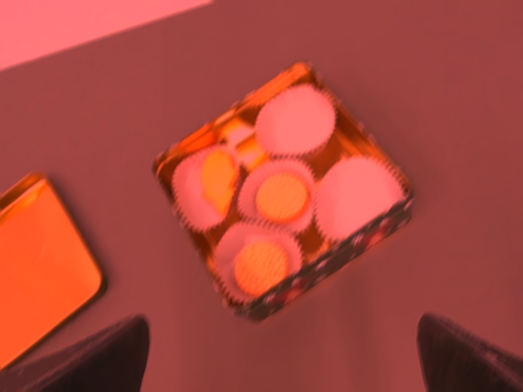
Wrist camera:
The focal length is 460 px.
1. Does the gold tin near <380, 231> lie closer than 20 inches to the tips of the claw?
Yes
